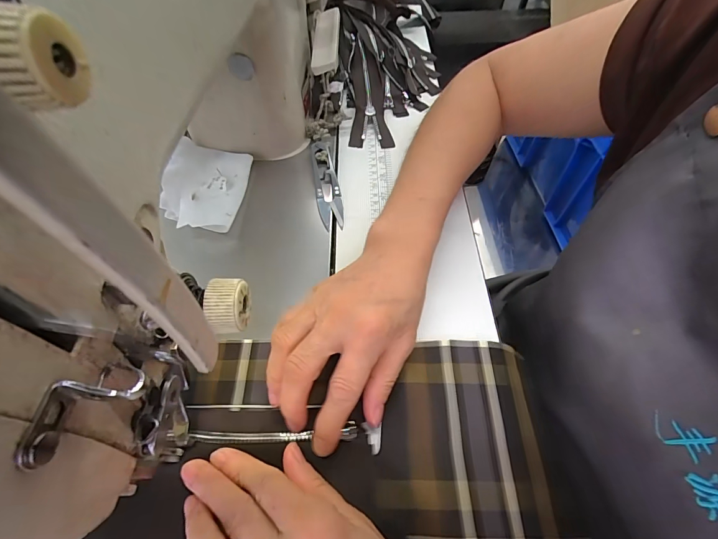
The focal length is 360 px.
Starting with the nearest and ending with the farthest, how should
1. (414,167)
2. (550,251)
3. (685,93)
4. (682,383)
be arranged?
(682,383) < (685,93) < (414,167) < (550,251)

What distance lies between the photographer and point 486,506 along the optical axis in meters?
0.195

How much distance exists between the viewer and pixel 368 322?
0.199 meters

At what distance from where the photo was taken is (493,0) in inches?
82.52

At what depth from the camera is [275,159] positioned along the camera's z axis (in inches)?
13.96

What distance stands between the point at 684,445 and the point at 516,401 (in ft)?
0.276

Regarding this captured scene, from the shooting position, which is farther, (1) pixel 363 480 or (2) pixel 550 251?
(2) pixel 550 251

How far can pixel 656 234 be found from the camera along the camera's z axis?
0.634 feet

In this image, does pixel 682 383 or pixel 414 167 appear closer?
pixel 682 383

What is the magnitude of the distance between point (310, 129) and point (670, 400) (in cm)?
34.6

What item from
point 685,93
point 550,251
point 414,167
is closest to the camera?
point 685,93

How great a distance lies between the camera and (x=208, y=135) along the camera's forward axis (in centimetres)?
32.9

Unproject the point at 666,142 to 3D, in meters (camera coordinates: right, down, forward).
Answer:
(0.177, -0.073, 0.205)

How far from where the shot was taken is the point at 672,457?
0.164m

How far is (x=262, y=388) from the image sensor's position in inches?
9.20

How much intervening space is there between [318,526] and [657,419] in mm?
169

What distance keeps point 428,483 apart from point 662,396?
5.03 inches

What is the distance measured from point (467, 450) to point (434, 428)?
0.022 metres

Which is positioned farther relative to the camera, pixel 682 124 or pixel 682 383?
pixel 682 124

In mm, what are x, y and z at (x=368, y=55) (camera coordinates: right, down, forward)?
(10, -248, 413)

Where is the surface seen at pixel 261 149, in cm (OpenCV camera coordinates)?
(-9.4, -11.6, 34.4)

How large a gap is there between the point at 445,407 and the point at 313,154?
0.256m

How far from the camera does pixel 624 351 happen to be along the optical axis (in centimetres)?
19.9
